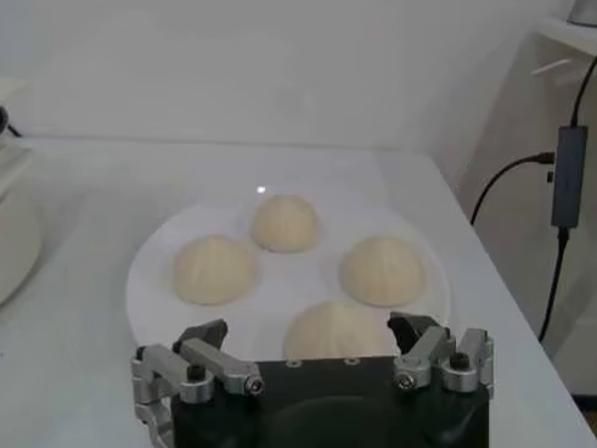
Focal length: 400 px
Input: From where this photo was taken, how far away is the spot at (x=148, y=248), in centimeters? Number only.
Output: 43
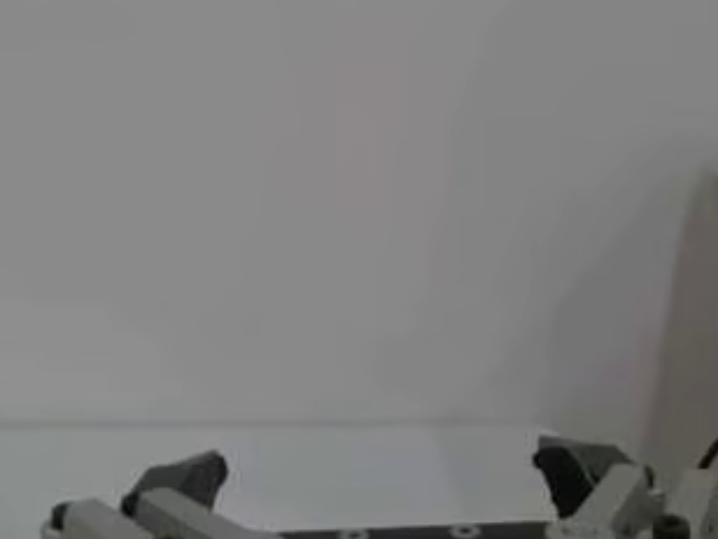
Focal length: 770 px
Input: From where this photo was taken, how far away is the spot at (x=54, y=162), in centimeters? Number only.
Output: 57
